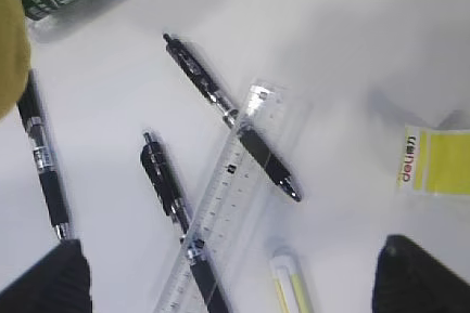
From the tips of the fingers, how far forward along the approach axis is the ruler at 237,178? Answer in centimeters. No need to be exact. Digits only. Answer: 20
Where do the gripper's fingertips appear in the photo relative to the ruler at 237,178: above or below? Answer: below
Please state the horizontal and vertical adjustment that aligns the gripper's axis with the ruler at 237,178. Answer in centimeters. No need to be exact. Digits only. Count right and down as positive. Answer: (1, 9)
